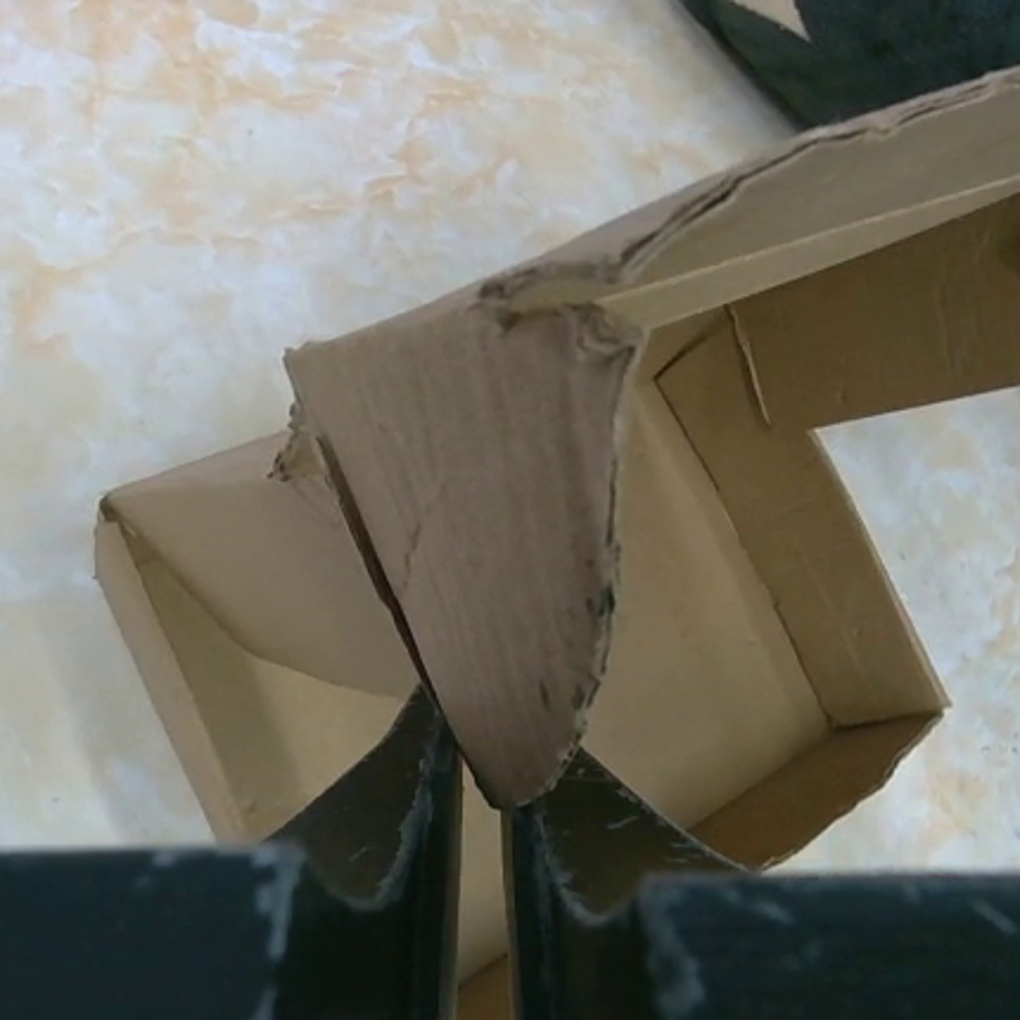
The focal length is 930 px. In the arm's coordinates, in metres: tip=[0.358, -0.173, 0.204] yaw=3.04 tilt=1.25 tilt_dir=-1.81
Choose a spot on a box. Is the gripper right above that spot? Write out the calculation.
Box: at (549, 496)
Going straight down, the gripper lands at: (295, 804)
Offset right in the image ≈ -0.017 m (measured parallel to the ground, though from here the point appears right of the landing spot)
Offset up in the image ≈ 0.006 m
Image right, in the arm's axes = (cos(yaw), sin(yaw)) = (cos(3.04), sin(3.04)) = (-0.995, 0.101)
Image up, in the arm's axes = (-sin(yaw), cos(yaw)) = (-0.101, -0.995)
Move = offset right * image right + offset up * image up = -0.017 * (-0.995, 0.101) + 0.006 * (-0.101, -0.995) = (0.016, -0.008) m
Goal = tip + move = (0.358, -0.173) + (0.016, -0.008) = (0.374, -0.181) m
Length of the move = sqrt(0.016^2 + (-0.008)^2) = 0.018 m
Lined up (within 0.02 m)? 0.018 < 0.02, so yes
